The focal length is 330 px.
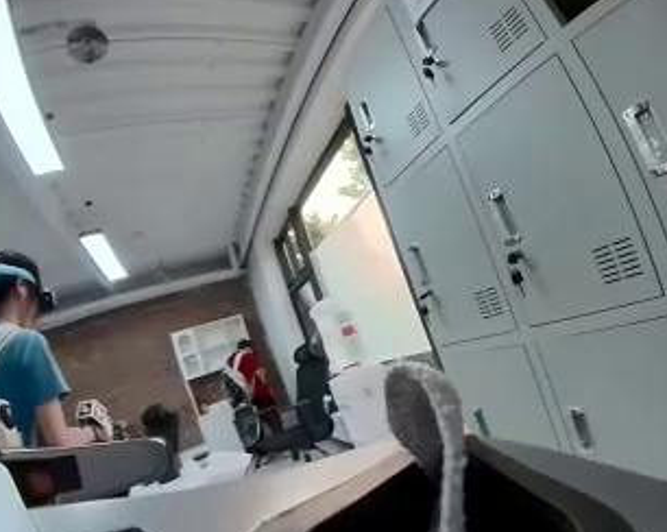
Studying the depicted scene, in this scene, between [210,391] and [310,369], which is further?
[210,391]

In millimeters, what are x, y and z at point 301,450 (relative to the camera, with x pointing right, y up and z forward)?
(-334, -1501, 2638)

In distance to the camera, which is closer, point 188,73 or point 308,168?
point 188,73

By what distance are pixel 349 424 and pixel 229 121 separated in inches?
91.69

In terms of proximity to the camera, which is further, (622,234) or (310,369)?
(310,369)

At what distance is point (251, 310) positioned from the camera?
4413mm

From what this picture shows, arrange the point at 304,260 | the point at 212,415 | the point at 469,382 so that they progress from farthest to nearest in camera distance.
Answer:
the point at 212,415 → the point at 304,260 → the point at 469,382

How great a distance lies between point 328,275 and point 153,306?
8.082 ft

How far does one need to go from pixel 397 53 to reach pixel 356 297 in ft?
7.365

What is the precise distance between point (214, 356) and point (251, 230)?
1597 millimetres

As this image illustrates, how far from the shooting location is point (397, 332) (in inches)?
93.71

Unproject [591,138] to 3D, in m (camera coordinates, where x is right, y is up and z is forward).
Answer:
(0.372, 0.204, 0.374)

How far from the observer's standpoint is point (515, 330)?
585 millimetres

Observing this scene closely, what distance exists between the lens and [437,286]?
0.782 metres

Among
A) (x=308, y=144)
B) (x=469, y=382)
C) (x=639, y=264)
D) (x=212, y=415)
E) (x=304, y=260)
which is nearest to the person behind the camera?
(x=639, y=264)

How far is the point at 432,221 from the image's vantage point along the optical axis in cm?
74.8

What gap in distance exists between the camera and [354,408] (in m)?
1.930

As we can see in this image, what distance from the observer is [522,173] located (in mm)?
503

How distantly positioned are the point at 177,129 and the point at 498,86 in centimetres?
255.3

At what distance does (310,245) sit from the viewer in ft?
11.710

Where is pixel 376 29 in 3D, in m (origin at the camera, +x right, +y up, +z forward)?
(0.072, 0.642, 0.803)

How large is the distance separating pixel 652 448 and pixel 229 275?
445.0 cm

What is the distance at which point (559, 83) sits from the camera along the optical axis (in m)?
0.403
